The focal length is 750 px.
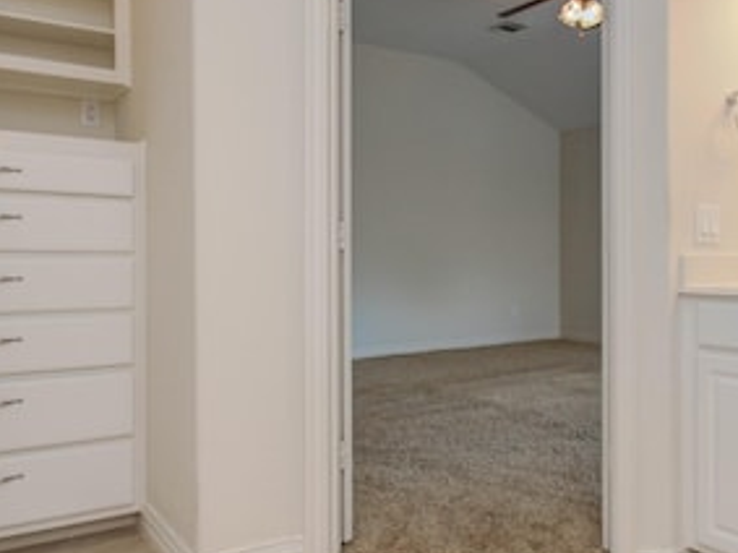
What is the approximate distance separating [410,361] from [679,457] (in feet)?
13.9

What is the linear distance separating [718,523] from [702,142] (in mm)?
1103

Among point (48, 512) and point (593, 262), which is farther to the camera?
point (593, 262)

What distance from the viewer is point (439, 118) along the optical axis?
6889 millimetres

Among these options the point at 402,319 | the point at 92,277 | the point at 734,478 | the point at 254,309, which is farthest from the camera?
the point at 402,319

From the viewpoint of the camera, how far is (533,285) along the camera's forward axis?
24.5ft

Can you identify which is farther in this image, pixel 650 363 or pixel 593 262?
pixel 593 262

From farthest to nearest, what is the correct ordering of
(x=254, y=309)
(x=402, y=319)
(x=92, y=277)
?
(x=402, y=319) > (x=92, y=277) > (x=254, y=309)

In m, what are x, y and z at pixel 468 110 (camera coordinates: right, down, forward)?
(0.96, -1.56, 7.02)

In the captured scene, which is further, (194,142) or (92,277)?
(92,277)

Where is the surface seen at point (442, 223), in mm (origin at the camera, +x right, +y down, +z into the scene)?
(710, -495, 6956)

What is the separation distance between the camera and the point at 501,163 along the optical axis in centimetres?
724

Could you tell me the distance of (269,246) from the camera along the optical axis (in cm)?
229

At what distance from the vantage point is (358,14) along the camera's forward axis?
5.68 metres

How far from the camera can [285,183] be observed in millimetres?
2297

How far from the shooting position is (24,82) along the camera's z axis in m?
2.92

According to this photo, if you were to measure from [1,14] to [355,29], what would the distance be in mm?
3692

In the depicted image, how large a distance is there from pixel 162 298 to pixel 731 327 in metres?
1.73

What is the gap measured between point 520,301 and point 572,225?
97cm

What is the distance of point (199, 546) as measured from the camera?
2.24 m

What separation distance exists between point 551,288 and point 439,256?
1.40 m

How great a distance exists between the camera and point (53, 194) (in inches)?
104

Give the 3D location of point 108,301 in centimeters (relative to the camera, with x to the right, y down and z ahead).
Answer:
(-83, 8, 271)
